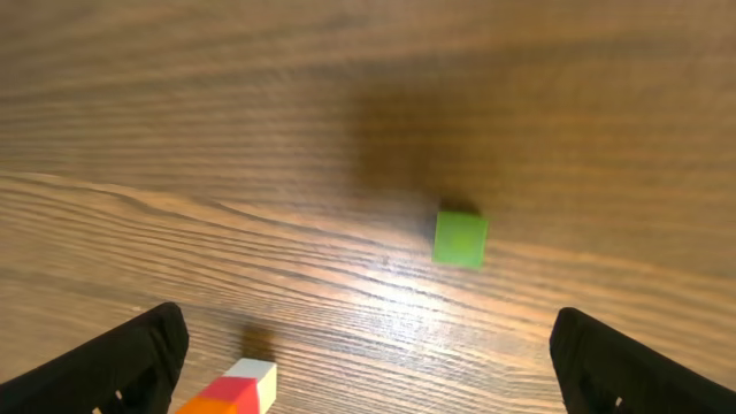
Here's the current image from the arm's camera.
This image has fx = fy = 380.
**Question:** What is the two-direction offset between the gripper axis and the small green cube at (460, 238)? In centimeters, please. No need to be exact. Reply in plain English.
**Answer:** To center the small green cube at (460, 238) on the tool axis, the gripper moves 5 cm to the right and 3 cm down.

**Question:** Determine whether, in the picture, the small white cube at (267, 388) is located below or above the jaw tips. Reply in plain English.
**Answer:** The small white cube at (267, 388) appears below the jaw tips in the picture.

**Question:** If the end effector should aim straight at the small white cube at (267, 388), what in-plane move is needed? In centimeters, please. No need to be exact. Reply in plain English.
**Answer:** Move 6 cm to the left and 13 cm down.

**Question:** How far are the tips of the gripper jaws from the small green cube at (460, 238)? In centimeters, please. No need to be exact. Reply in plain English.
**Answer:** Approximately 11 cm.

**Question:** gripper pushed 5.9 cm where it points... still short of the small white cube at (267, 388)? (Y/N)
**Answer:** Y

